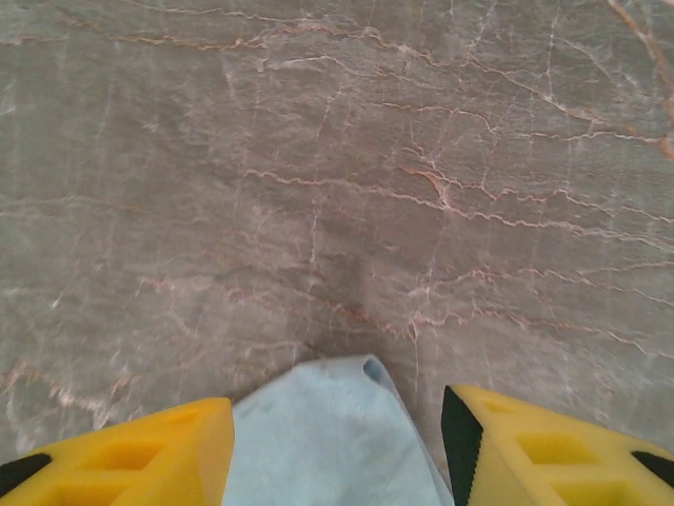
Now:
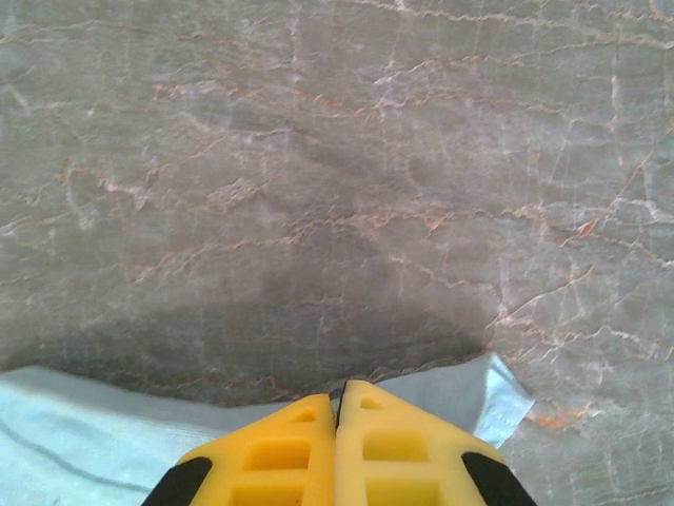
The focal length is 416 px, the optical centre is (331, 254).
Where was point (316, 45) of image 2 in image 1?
[340, 243]
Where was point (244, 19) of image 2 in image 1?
[256, 207]
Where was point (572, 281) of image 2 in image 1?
out of view
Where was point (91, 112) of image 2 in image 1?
[56, 303]
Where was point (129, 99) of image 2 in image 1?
[104, 291]
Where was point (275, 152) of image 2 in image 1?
[278, 370]
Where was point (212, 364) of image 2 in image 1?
out of view
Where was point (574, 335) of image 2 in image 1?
out of view
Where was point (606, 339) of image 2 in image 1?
out of view
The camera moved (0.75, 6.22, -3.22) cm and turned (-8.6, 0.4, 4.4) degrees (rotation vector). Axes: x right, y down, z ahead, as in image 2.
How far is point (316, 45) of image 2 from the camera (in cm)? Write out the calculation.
Same point in image 1: (340, 243)
Lens distortion: small
Corrected for the turn = (340, 243) rotated by (8.6, -0.4, -4.4) degrees = (334, 179)
Disparity in y = 179 - 45 = 134 px
Pixels from centre = 179 - 254 = -75 px
Depth = (focal length · move down - pixels from centre · move ahead) / disparity = (416 · 6.22 - (-75) · (-3.22)) / 134 = (2587.52 - 241.5) / 134 = 2346.02 / 134 = 17.5 cm
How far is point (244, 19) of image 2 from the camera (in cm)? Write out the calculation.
Same point in image 1: (256, 207)
Lens distortion: small
Corrected for the turn = (256, 207) rotated by (8.6, -0.4, -4.4) degrees = (245, 148)
Disparity in y = 148 - 19 = 129 px
Pixels from centre = 148 - 254 = -106 px
Depth = (focal length · move down - pixels from centre · move ahead) / disparity = (416 · 6.22 - (-106) · (-3.22)) / 129 = (2587.52 - 341.32) / 129 = 2246.2 / 129 = 17.4 cm
